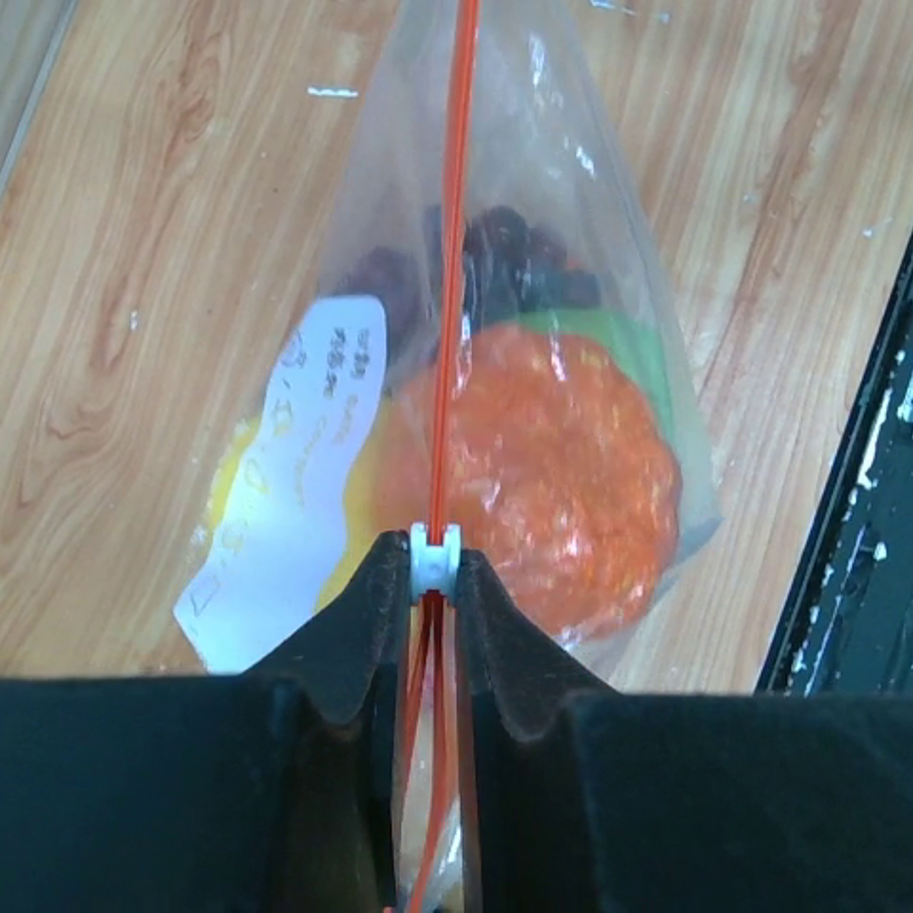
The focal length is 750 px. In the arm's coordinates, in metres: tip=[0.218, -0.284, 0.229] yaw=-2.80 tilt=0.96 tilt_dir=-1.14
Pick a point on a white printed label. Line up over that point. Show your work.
White printed label: pixel (280, 537)
Where the gripper would land: (491, 537)
Error right in the picture ~ -0.042 m
Error up in the picture ~ 0.002 m
Picture right, in the arm's axes = (cos(yaw), sin(yaw)) = (cos(-2.80), sin(-2.80)) = (-0.942, -0.335)
Picture up, in the arm's axes = (-sin(yaw), cos(yaw)) = (0.335, -0.942)
Move = error right * picture right + error up * picture up = -0.042 * (-0.942, -0.335) + 0.002 * (0.335, -0.942) = (0.040, 0.012) m
Target = tip + move = (0.218, -0.284) + (0.040, 0.012) = (0.258, -0.272) m
Length of the move = sqrt(0.040**2 + 0.012**2) = 0.042 m
Lined up before moving (within 0.02 m)? 0.042 >= 0.02, so no
